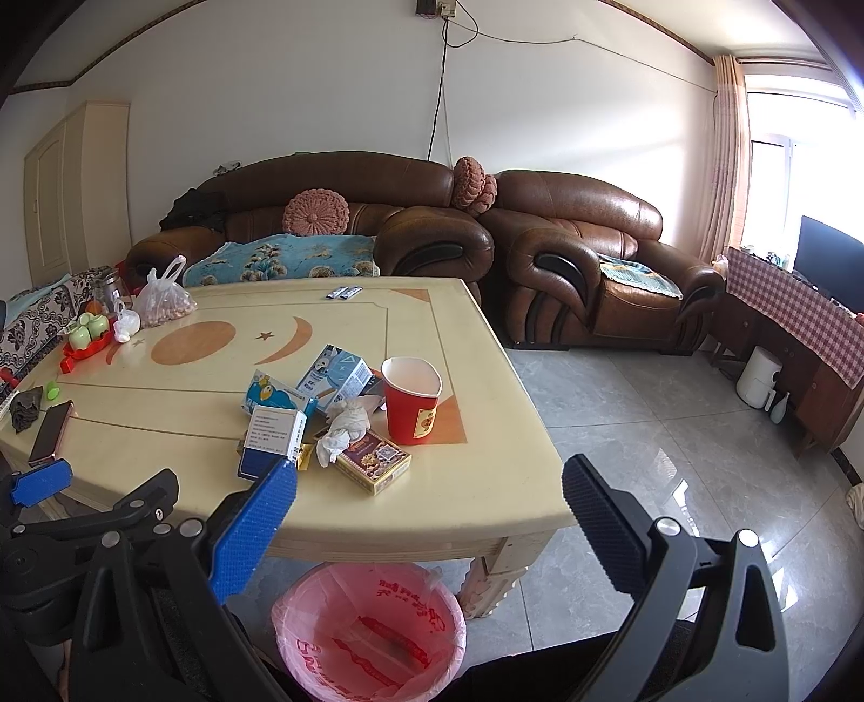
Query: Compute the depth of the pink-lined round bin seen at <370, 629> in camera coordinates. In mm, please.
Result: 514 millimetres.
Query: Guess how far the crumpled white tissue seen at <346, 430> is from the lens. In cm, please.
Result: 33.9 centimetres.
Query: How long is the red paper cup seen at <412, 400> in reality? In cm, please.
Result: 10.3 centimetres.
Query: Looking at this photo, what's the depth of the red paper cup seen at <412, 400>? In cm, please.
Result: 34.0 centimetres.
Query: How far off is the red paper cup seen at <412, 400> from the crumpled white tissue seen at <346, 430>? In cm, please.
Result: 7.7 centimetres.
